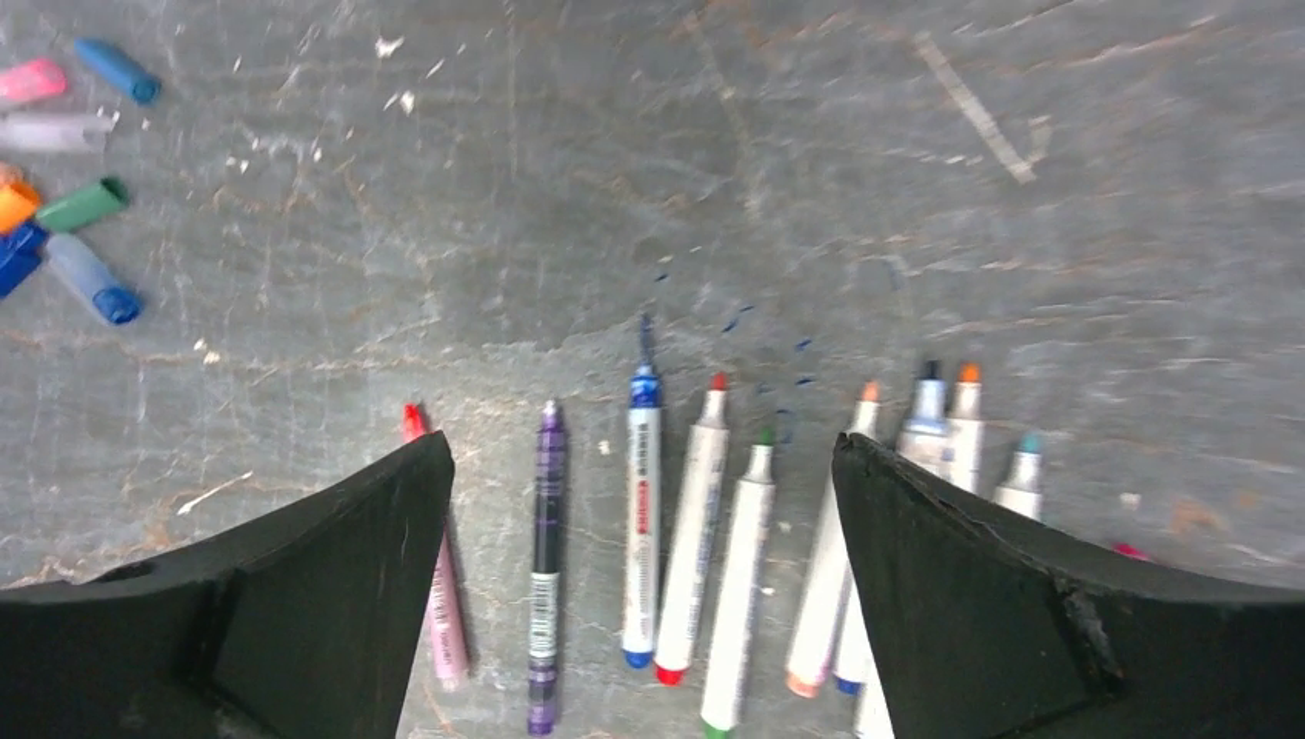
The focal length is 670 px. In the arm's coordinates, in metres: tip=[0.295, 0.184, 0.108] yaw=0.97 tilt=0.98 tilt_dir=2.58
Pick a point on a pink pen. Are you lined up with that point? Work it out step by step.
Pink pen: at (454, 650)
Spot straight below the gripper: (663, 442)
Error right in the image ≈ -0.077 m
Error up in the image ≈ -0.077 m
Image right, in the arm's axes = (cos(yaw), sin(yaw)) = (cos(0.97), sin(0.97)) = (0.565, 0.825)
Image up, in the arm's axes = (-sin(yaw), cos(yaw)) = (-0.825, 0.565)
Move = error right × image right + error up × image up = -0.077 × (0.565, 0.825) + (-0.077) × (-0.825, 0.565) = (0.020, -0.107) m
Target = tip + move = (0.295, 0.184) + (0.020, -0.107) = (0.315, 0.077) m
Distance to move = √(0.020² + (-0.107)²) = 0.109 m
Lined up (within 0.02 m)? 0.109 ≥ 0.02, so no
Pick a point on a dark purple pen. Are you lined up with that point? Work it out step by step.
Dark purple pen: at (550, 453)
Spot straight below the gripper: (663, 442)
Error right in the image ≈ -0.041 m
Error up in the image ≈ -0.004 m
Image right, in the arm's axes = (cos(yaw), sin(yaw)) = (cos(0.97), sin(0.97)) = (0.565, 0.825)
Image up, in the arm's axes = (-sin(yaw), cos(yaw)) = (-0.825, 0.565)
Move = error right × image right + error up × image up = -0.041 × (0.565, 0.825) + (-0.004) × (-0.825, 0.565) = (-0.020, -0.036) m
Target = tip + move = (0.295, 0.184) + (-0.020, -0.036) = (0.275, 0.148) m
Distance to move = √((-0.020)² + (-0.036)²) = 0.041 m
Lined up (within 0.02 m)? 0.041 ≥ 0.02, so no
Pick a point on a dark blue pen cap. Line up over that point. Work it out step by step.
Dark blue pen cap: at (102, 54)
Spot straight below the gripper: (663, 442)
Error right in the image ≈ -0.224 m
Error up in the image ≈ 0.156 m
Image right, in the arm's axes = (cos(yaw), sin(yaw)) = (cos(0.97), sin(0.97)) = (0.565, 0.825)
Image up, in the arm's axes = (-sin(yaw), cos(yaw)) = (-0.825, 0.565)
Move = error right × image right + error up × image up = -0.224 × (0.565, 0.825) + 0.156 × (-0.825, 0.565) = (-0.255, -0.097) m
Target = tip + move = (0.295, 0.184) + (-0.255, -0.097) = (0.040, 0.087) m
Distance to move = √((-0.255)² + (-0.097)²) = 0.273 m
Lined up before moving (within 0.02 m)? 0.273 ≥ 0.02, so no
